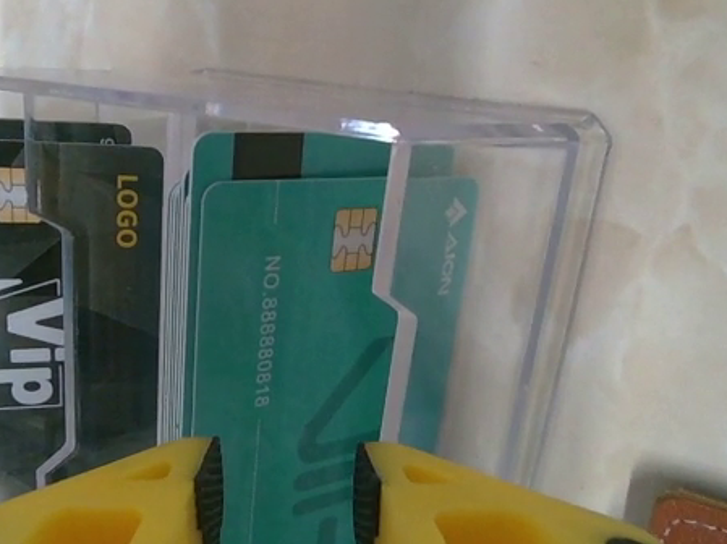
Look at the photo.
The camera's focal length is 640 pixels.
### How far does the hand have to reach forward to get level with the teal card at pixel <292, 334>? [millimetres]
20 mm

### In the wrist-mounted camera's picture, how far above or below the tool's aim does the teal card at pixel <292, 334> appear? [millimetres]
up by 10 mm

